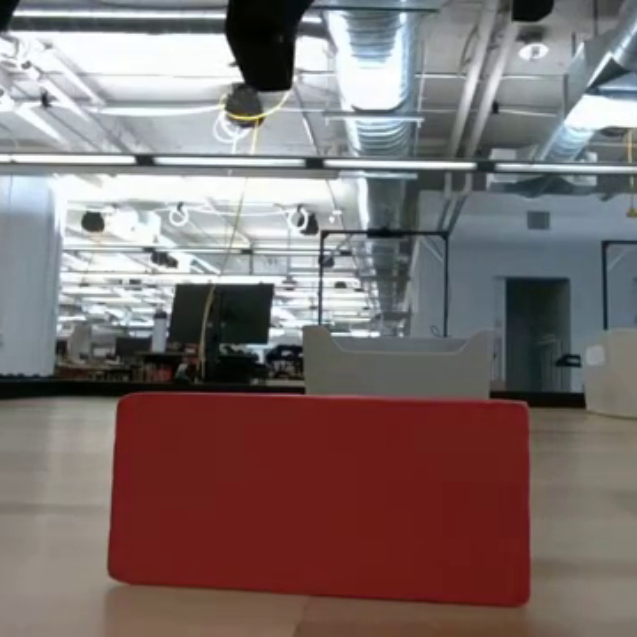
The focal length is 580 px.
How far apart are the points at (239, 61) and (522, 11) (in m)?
0.150
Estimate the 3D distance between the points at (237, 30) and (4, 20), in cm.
13.5
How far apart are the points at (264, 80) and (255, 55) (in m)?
0.017
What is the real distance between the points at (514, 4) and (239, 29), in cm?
14.0
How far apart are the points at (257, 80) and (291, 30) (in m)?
0.037
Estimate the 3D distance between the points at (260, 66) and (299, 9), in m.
0.038
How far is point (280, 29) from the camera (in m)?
0.293
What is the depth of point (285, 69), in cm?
30.6
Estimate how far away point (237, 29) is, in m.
0.290
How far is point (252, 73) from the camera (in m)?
0.306
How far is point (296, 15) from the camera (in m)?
0.279
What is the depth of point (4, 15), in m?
0.310
